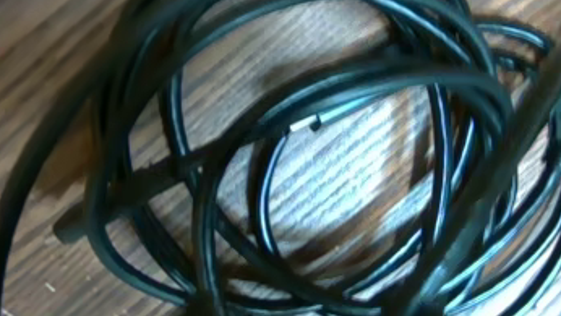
1. Depth of the spot at [49, 86] from the viewer, in cm?
12.8cm.
2. Depth of the spot at [125, 303] from the viewer, in cm?
15.3cm.
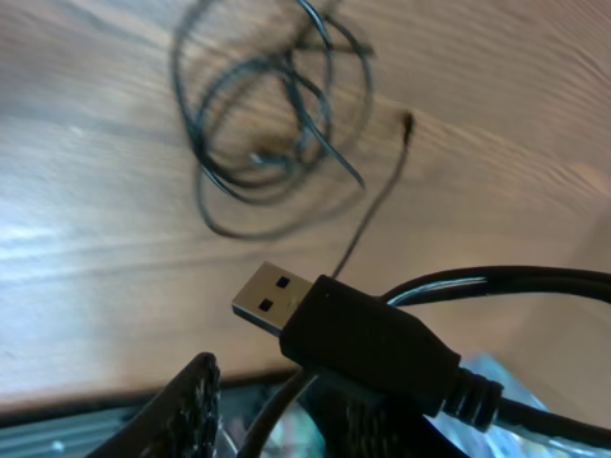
3. Depth of the spot at [409, 55] from the viewer, in cm?
38.3cm.
4. Depth of the spot at [115, 402] from the viewer, in cm?
43.2cm.
